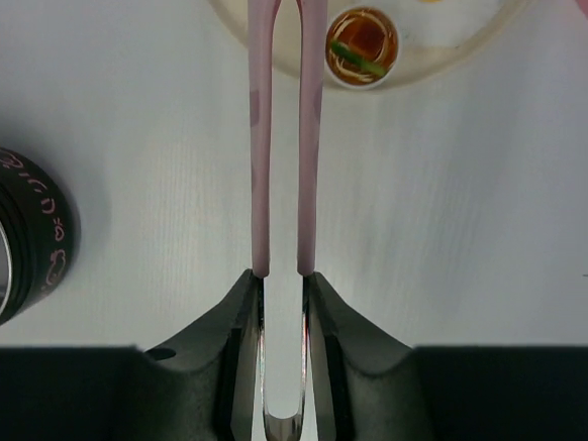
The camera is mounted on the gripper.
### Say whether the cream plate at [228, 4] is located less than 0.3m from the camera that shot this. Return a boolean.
true

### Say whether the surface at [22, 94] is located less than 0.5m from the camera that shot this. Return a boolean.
true

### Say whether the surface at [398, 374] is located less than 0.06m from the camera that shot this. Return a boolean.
true

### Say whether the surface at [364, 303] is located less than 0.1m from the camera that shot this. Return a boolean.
false

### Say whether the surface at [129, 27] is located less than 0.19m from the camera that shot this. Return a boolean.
false

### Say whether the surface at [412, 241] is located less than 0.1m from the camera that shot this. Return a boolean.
false

